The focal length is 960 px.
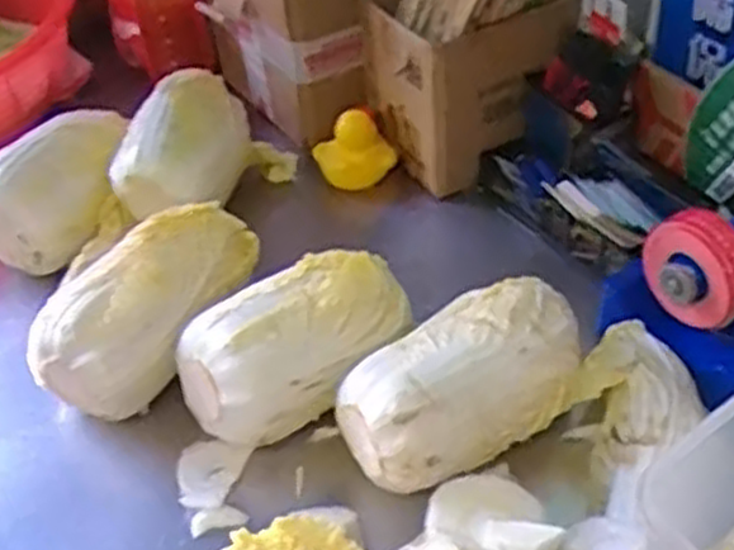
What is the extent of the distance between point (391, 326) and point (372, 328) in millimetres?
19

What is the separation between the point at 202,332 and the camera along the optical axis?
2.164 feet

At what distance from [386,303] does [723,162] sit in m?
0.282

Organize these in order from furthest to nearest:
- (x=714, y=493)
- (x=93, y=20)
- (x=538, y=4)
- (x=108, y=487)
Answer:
(x=93, y=20), (x=538, y=4), (x=108, y=487), (x=714, y=493)

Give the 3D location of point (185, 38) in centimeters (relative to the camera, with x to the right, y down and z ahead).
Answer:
(-18.2, -23.7, 96.7)

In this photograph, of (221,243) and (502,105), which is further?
(502,105)

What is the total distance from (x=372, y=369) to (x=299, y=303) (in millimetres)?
74

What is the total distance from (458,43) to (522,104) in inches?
3.78

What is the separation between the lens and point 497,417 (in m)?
0.610

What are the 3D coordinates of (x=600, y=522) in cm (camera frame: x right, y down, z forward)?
(14.2, 15.1, 58.1)

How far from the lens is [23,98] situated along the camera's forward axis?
0.960 meters

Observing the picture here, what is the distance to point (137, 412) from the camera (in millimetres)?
711

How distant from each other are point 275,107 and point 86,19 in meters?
0.264

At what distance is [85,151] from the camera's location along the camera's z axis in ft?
2.623

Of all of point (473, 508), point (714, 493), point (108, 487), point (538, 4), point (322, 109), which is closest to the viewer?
point (714, 493)

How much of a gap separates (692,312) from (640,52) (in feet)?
0.778

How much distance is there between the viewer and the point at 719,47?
75.6cm

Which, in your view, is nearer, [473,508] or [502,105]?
[473,508]

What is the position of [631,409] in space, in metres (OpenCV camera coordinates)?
(0.171, 0.087, 0.617)

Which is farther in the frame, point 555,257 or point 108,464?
point 555,257

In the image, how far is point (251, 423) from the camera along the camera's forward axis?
0.648 metres

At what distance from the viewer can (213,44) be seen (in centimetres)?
99.4

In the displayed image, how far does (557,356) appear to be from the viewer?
0.630 meters
